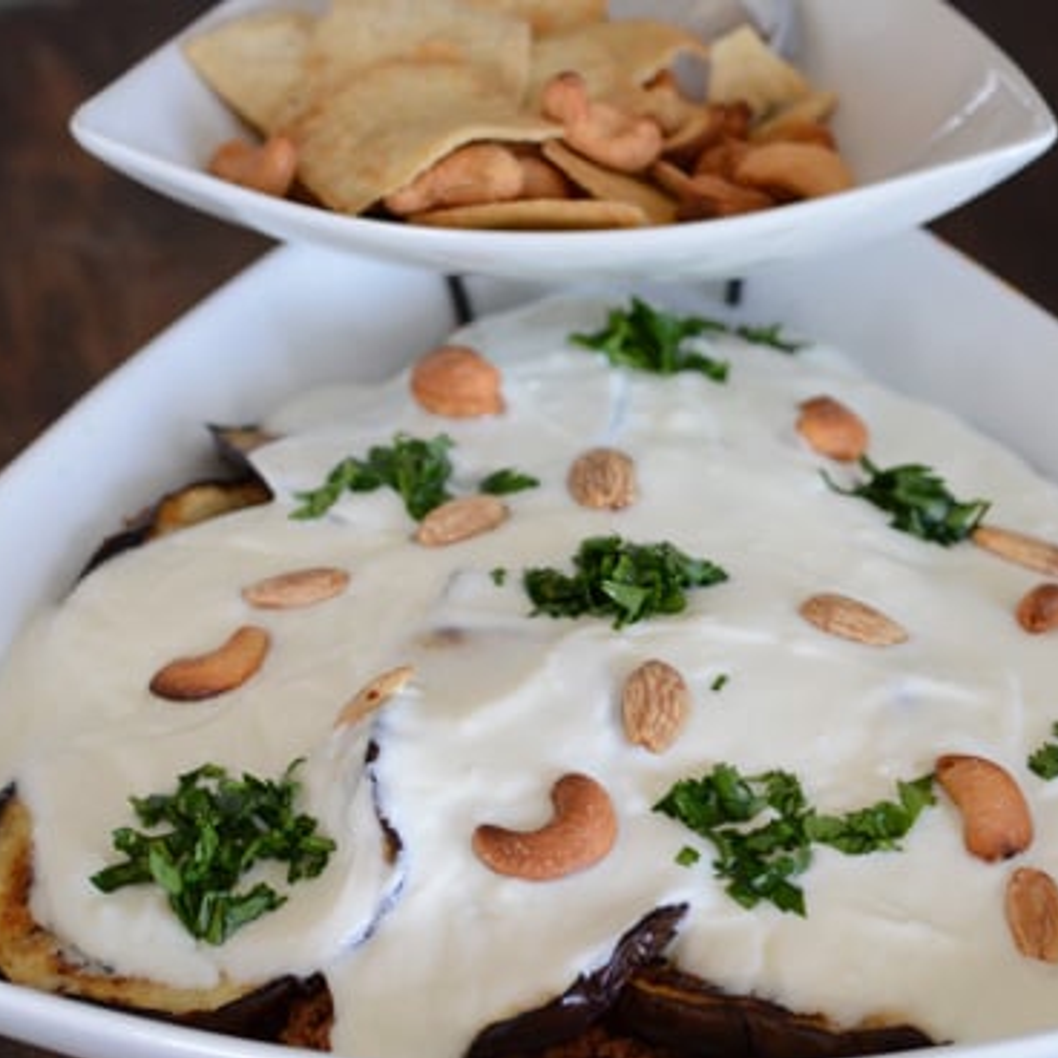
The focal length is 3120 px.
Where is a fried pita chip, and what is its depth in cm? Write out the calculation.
Pixel: (401, 127)
Edges: (300, 156), (510, 99)
Apparent size = √((510 − 300)² + (156 − 99)²) = 218 px
Real size ≈ 4.6 cm
Distance = focal length × real size / apparent size = 3120 × 4.6 / 218 = 65.8 cm
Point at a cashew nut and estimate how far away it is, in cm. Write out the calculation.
Pixel: (556, 838)
Edges: (484, 863), (613, 809)
Apparent size = √((613 − 484)² + (863 − 809)²) = 140 px
Real size ≈ 2.4 cm
Distance = focal length × real size / apparent size = 3120 × 2.4 / 140 = 53.5 cm
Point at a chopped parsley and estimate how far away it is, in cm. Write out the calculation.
Pixel: (780, 829)
Edges: (659, 812), (912, 826)
Apparent size = √((912 − 659)² + (826 − 812)²) = 253 px
Real size ≈ 4.3 cm
Distance = focal length × real size / apparent size = 3120 × 4.3 / 253 = 53.0 cm
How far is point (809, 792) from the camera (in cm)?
54.4
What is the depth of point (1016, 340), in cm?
69.5
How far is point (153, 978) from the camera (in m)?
0.531
